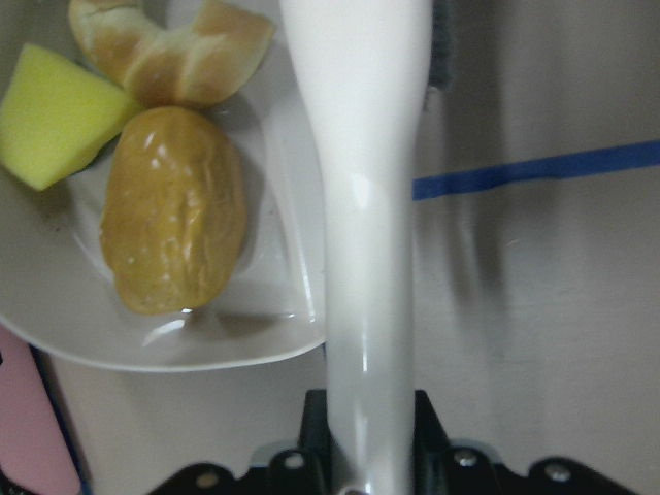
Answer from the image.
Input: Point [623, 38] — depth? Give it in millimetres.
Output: 175 mm
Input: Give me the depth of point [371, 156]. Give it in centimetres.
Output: 12.0 cm
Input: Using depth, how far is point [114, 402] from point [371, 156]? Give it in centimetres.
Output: 30.1 cm
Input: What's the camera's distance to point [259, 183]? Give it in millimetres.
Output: 247 mm
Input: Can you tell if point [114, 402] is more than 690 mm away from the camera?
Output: no
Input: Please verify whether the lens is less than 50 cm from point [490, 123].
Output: yes
